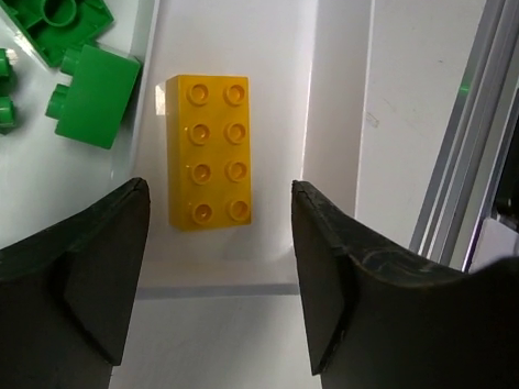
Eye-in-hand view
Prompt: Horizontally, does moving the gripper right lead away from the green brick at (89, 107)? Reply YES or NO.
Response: YES

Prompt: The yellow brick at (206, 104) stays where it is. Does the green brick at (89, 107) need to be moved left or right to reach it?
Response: right

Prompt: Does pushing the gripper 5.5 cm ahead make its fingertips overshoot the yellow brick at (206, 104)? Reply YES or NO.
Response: YES

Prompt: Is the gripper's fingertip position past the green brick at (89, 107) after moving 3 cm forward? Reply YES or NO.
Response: YES

